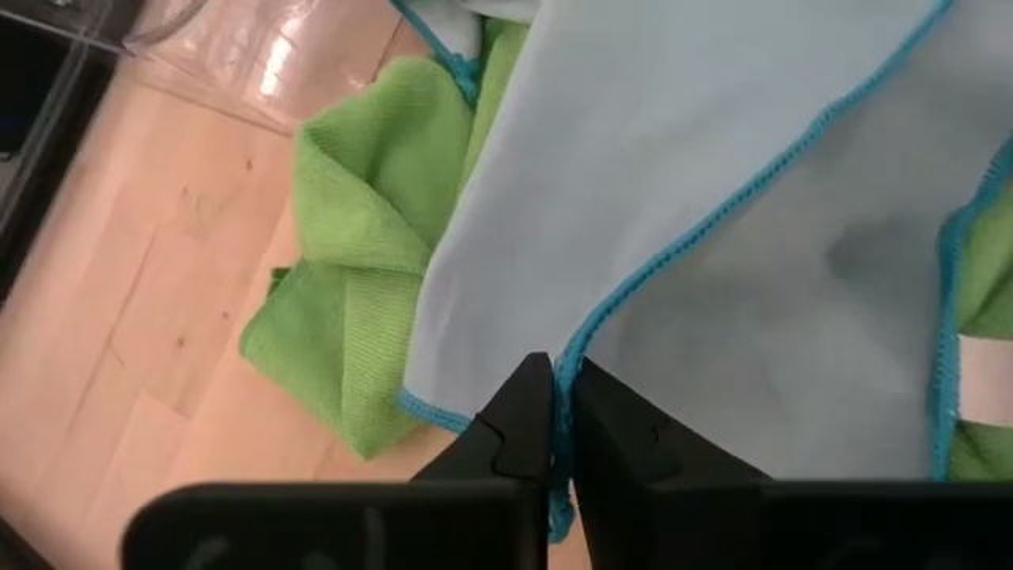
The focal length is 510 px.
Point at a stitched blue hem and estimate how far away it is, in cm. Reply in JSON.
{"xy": [466, 68], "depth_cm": 24.6}
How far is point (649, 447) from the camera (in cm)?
6.6
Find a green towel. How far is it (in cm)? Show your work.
Position in the image: (388, 148)
Opposite edges: (318, 416), (418, 57)
Apparent size = sqrt((418 - 318)^2 + (416 - 57)^2) = 373 px
True size: about 17.7 cm
Depth = focal length * true size / apparent size = 510 * 17.7 / 373 = 24.2 cm
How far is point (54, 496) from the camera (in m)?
0.301
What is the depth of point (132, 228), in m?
0.329
